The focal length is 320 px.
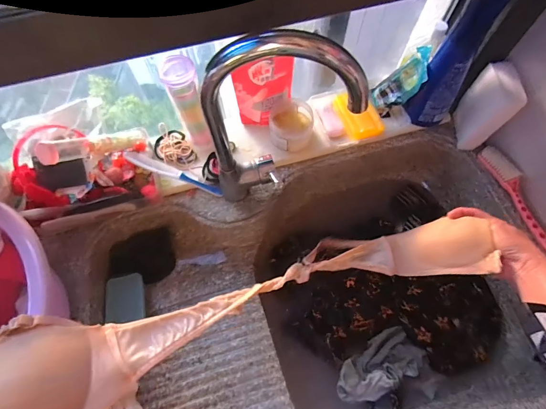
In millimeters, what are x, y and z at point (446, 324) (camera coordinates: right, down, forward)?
(353, 245, 652)

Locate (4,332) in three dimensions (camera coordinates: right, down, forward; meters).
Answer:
(-0.295, 0.141, 0.351)

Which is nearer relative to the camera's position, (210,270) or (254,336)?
(254,336)

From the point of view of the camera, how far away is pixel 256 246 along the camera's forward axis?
685 mm

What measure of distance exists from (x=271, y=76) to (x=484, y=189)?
0.46 m

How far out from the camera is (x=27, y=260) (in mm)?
405

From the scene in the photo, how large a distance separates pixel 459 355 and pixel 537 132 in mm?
441

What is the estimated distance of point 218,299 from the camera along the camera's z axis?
0.46m

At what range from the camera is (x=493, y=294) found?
66.5 cm

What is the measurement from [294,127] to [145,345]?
45.5 cm

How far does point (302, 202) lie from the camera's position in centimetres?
75.1

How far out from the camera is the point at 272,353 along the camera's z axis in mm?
553

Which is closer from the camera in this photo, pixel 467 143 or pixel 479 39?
pixel 479 39

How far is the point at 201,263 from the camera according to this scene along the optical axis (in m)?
0.67

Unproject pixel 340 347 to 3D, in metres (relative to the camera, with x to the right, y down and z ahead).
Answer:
(0.135, 0.287, 0.645)

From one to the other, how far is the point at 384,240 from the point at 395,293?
0.533 feet

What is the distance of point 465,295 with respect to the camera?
666 millimetres

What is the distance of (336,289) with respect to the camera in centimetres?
67.7

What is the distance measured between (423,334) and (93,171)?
0.68 metres

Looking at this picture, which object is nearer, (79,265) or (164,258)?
(79,265)

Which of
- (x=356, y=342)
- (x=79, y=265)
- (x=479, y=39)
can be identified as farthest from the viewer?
(x=356, y=342)

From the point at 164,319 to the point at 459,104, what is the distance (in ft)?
2.15

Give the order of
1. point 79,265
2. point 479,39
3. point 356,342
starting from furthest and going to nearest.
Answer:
1. point 356,342
2. point 79,265
3. point 479,39
